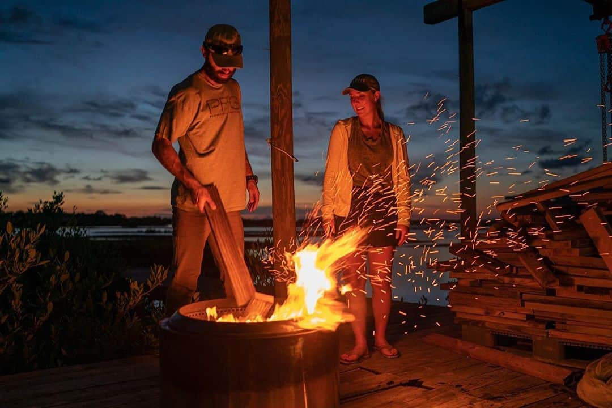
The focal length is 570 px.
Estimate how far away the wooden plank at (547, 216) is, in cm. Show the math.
Endpoints: (539, 202), (558, 231)
Real size ≈ 29.7 cm
Apparent size = √((558 - 539)² + (231 - 202)²) = 35 px
Distance = focal length × real size / apparent size = 570 × 29.7 / 35 = 483.7 cm
